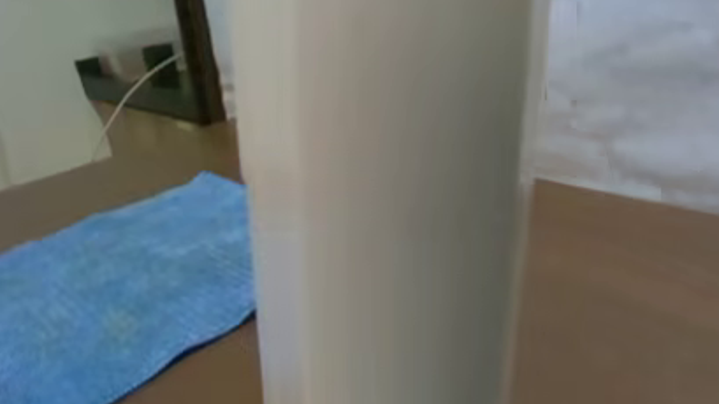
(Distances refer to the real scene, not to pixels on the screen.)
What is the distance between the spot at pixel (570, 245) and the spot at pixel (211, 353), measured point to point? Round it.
Roughly 27 centimetres
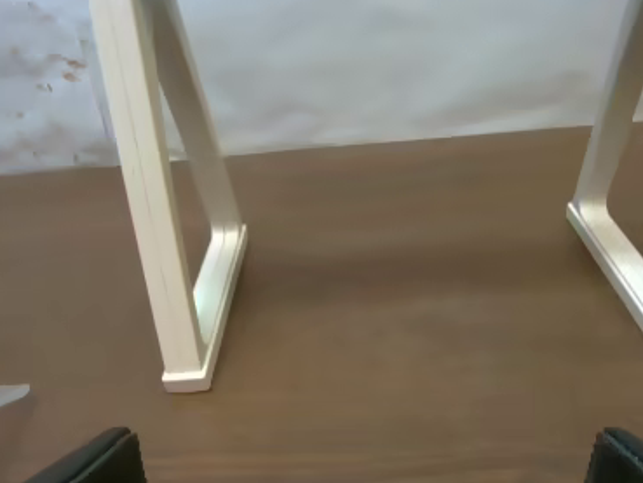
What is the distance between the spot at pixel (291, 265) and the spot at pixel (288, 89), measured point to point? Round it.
Roughly 24 centimetres
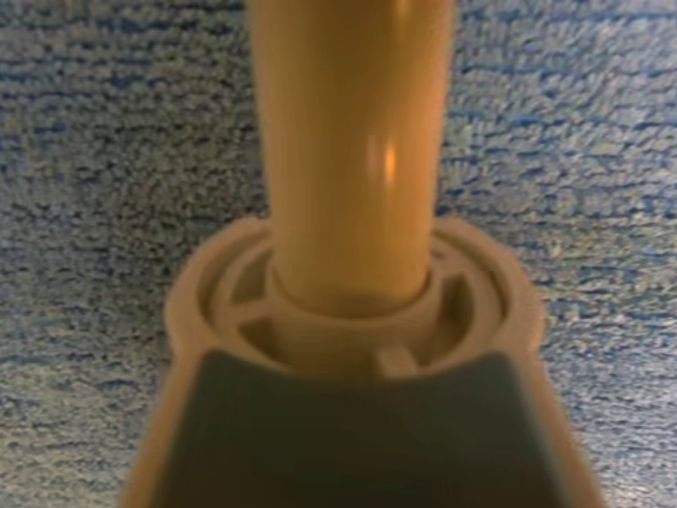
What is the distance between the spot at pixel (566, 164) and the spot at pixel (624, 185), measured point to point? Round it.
Roughly 1 centimetre
